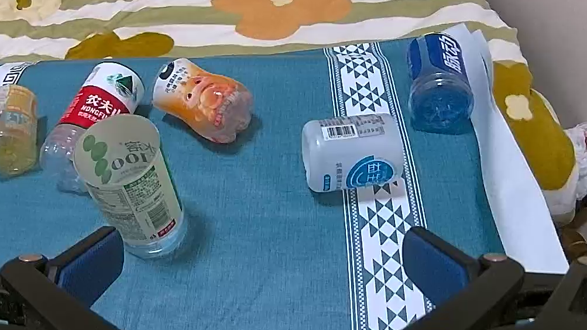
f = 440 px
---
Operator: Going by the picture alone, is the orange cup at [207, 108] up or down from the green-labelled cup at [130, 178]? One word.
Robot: Up.
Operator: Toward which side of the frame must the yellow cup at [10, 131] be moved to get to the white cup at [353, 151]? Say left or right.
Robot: Right.
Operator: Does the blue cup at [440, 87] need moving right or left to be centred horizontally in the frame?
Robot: Left.
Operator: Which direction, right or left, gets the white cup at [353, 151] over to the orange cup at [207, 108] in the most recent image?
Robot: Left.
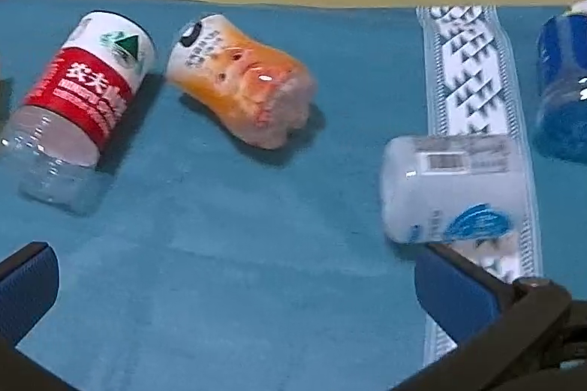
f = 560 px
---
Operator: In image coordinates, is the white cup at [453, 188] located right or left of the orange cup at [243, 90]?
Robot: Right.
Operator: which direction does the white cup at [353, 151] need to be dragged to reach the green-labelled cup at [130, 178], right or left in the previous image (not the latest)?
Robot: Left.
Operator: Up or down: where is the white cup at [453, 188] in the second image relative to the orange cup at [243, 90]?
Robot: Down.
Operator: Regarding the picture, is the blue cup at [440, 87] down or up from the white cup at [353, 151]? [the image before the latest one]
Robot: Up.
